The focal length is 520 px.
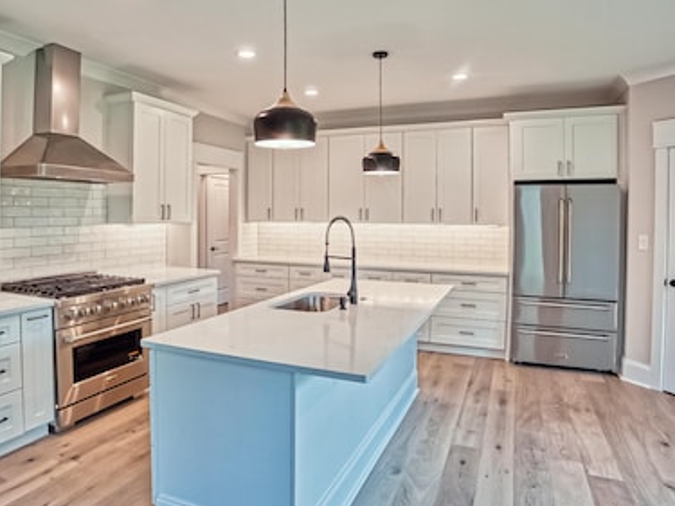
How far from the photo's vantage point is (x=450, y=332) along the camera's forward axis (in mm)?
5432

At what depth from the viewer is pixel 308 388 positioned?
213cm

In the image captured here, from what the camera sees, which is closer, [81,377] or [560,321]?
[81,377]

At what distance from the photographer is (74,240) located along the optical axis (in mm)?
3865

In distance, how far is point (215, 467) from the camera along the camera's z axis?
218 cm

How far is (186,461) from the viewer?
2.23m

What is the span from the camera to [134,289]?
142 inches

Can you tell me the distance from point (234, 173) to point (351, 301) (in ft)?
11.7

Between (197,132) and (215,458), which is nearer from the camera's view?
(215,458)

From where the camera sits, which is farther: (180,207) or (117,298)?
(180,207)

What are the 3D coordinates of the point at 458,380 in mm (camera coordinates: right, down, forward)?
(990, 1074, 4646)

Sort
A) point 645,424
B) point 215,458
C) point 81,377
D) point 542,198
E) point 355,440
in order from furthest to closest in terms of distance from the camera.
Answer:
point 542,198, point 645,424, point 81,377, point 355,440, point 215,458

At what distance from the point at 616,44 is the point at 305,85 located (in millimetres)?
2423

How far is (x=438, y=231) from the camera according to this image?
596cm

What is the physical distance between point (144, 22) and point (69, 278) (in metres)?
1.93

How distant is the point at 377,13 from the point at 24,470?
3.30m

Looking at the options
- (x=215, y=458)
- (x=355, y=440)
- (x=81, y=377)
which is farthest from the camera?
(x=81, y=377)

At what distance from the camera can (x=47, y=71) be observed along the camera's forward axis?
331cm

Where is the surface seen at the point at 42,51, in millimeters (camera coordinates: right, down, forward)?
(-2074, -1416, 3317)

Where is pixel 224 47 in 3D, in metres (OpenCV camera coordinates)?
(-0.82, -1.48, 3.56)

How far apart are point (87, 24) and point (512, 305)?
14.2 ft

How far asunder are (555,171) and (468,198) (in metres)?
0.83

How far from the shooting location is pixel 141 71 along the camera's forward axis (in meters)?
4.09
